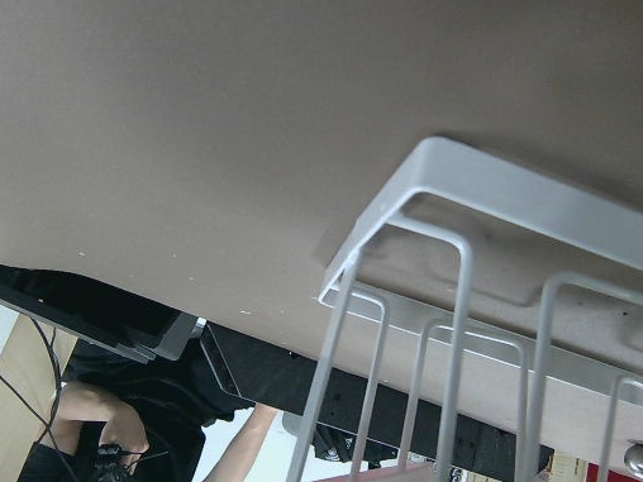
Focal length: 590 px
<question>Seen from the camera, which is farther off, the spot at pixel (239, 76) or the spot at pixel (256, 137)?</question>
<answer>The spot at pixel (256, 137).</answer>
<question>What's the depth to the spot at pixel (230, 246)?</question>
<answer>0.259 m.</answer>
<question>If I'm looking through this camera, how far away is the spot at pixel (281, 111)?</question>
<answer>0.147 m.</answer>
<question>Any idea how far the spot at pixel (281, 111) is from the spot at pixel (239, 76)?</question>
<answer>0.014 m.</answer>
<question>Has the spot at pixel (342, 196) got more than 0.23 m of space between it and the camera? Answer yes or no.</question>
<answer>No.</answer>
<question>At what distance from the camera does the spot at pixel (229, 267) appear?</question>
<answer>0.291 m.</answer>
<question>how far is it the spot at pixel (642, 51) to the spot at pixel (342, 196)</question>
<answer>0.099 m.</answer>
